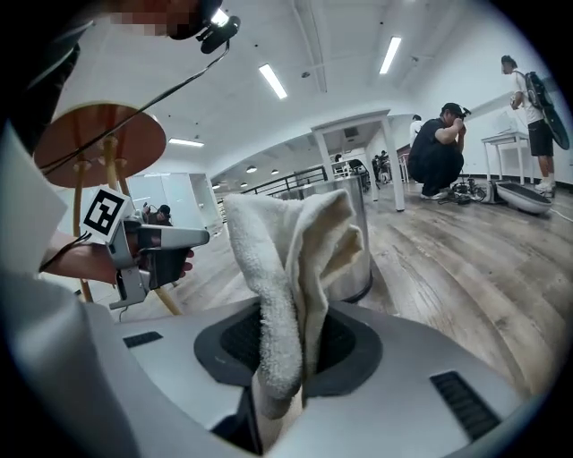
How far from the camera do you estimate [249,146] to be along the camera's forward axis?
4336 mm

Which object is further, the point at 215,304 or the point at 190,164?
the point at 190,164

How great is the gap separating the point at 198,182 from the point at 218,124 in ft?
8.07

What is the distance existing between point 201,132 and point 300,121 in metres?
3.56

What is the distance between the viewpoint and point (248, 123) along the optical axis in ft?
13.14

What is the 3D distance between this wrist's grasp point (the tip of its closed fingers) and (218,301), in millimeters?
459

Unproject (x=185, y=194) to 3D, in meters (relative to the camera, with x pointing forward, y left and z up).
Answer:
(4.073, 3.705, 1.270)

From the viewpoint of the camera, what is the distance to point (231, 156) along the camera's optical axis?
182.16 inches

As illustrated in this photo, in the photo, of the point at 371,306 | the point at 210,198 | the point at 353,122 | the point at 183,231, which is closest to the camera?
the point at 183,231

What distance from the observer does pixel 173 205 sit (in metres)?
3.57

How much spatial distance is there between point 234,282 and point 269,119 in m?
5.17

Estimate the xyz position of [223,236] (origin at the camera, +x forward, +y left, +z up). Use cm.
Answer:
(192.3, 99.5, -10.1)

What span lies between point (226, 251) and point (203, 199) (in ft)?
17.62

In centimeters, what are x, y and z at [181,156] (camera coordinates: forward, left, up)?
(382.0, 395.6, 268.0)

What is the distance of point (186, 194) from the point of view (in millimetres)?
4102

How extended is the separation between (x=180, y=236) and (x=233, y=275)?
1.648ft

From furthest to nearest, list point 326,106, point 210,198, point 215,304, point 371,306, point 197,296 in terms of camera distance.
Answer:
point 210,198, point 326,106, point 197,296, point 215,304, point 371,306

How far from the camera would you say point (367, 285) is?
1.017ft

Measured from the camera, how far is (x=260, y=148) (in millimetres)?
4279

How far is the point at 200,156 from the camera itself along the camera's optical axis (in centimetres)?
465.0

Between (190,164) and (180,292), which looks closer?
(180,292)

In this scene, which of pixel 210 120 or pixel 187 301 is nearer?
pixel 187 301

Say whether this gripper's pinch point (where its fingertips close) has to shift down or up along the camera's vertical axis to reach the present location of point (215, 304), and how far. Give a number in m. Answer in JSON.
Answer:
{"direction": "down", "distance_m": 0.213}

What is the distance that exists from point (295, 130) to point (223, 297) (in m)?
4.84

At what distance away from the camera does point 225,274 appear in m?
0.65

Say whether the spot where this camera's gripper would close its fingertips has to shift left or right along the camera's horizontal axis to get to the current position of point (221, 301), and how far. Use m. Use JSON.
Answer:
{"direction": "left", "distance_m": 0.238}

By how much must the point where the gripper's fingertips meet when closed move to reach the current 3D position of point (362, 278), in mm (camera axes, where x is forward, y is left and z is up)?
(191, -185, -67)
